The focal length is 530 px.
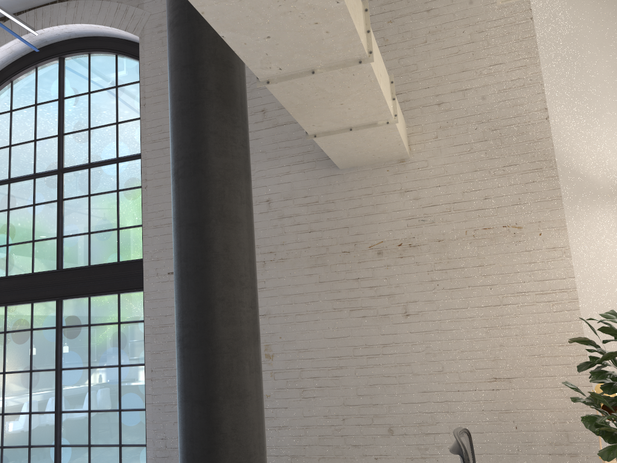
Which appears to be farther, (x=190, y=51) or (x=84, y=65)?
(x=84, y=65)

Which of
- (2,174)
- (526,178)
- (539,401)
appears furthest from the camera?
(2,174)

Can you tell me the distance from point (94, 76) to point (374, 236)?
3.73m

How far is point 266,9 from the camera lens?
226 cm

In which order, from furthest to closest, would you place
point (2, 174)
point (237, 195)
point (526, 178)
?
point (2, 174)
point (526, 178)
point (237, 195)

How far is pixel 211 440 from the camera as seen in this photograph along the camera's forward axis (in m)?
3.03

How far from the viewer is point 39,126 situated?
6.05m

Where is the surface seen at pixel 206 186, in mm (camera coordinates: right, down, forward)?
(-630, -328, 3293)

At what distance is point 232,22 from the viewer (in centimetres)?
233

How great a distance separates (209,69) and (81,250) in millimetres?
3049

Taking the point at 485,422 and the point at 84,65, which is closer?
the point at 485,422

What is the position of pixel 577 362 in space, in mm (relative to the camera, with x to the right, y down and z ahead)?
(1910, 872, 3794)

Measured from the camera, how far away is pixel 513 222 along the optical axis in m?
4.06

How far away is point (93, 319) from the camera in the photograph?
17.9 ft

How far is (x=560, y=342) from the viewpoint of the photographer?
3846 mm

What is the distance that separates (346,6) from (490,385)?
2.91m

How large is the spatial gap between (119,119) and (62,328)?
229 centimetres

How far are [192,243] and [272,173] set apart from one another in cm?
165

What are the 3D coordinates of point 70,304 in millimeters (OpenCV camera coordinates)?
(-2475, 670, 5563)

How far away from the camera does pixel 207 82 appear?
3419 mm

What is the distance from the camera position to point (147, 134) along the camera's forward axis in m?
5.20

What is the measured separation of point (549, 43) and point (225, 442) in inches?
148

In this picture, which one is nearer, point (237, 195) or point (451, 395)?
point (237, 195)
